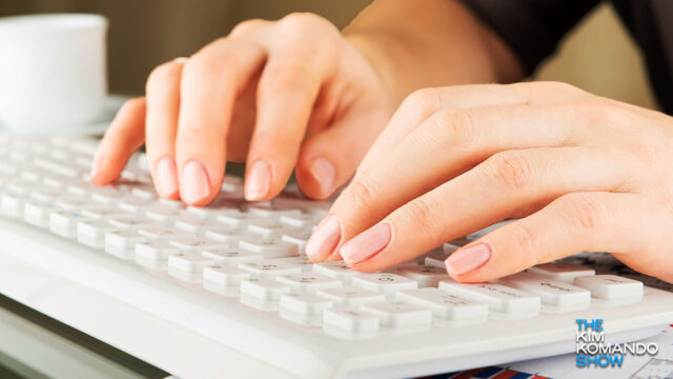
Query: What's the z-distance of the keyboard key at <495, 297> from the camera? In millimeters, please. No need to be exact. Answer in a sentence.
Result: The range from the camera to the keyboard key at <495, 297> is 267 mm.
